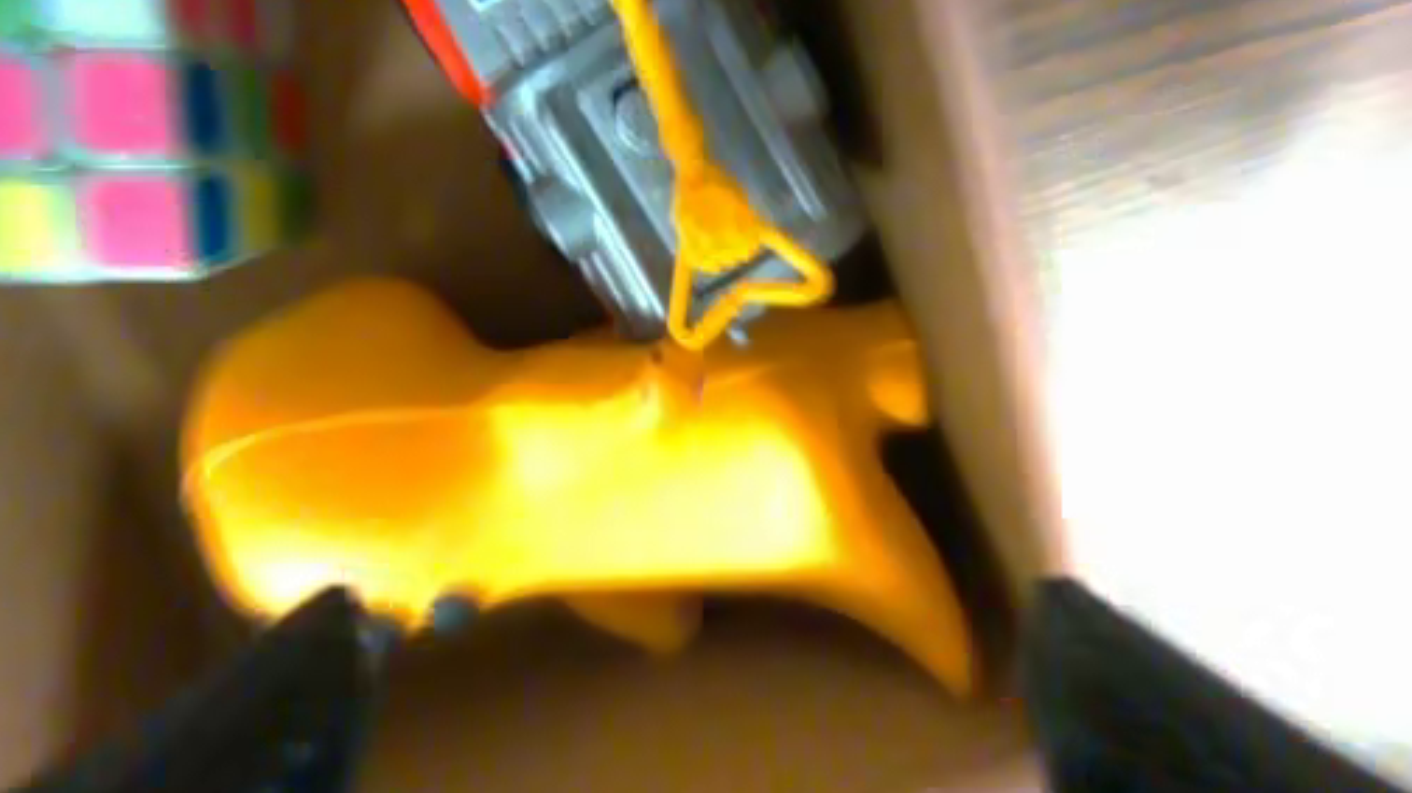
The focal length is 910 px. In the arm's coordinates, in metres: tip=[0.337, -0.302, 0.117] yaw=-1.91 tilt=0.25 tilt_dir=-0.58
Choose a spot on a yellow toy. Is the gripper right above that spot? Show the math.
Yellow toy: at (553, 488)
Going straight down, the gripper lands at: (682, 433)
Gap right in the picture ≈ -0.023 m
Gap up in the picture ≈ -0.011 m
Picture right, in the arm's axes = (cos(yaw), sin(yaw)) = (cos(-1.91), sin(-1.91)) = (-0.333, -0.943)
Picture up, in the arm's axes = (-sin(yaw), cos(yaw)) = (0.943, -0.333)
Move = gap right × picture right + gap up × picture up = -0.023 × (-0.333, -0.943) + (-0.011) × (0.943, -0.333) = (-0.003, 0.025) m
Target = tip + move = (0.337, -0.302) + (-0.003, 0.025) = (0.334, -0.277) m
Length of the move = √((-0.003)² + 0.025²) = 0.025 m
Lined up (within 0.02 m)? 0.025 ≥ 0.02, so no
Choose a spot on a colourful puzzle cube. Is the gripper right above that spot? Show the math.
Colourful puzzle cube: at (46, 96)
Going straight down, the gripper lands at: (682, 433)
Gap right in the picture ≈ -0.101 m
Gap up in the picture ≈ 0.055 m
Picture right, in the arm's axes = (cos(yaw), sin(yaw)) = (cos(-1.91), sin(-1.91)) = (-0.333, -0.943)
Picture up, in the arm's axes = (-sin(yaw), cos(yaw)) = (0.943, -0.333)
Move = gap right × picture right + gap up × picture up = -0.101 × (-0.333, -0.943) + 0.055 × (0.943, -0.333) = (0.085, 0.077) m
Target = tip + move = (0.337, -0.302) + (0.085, 0.077) = (0.422, -0.225) m
Length of the move = √(0.085² + 0.077²) = 0.115 m
Lined up (within 0.02 m)? 0.115 ≥ 0.02, so no
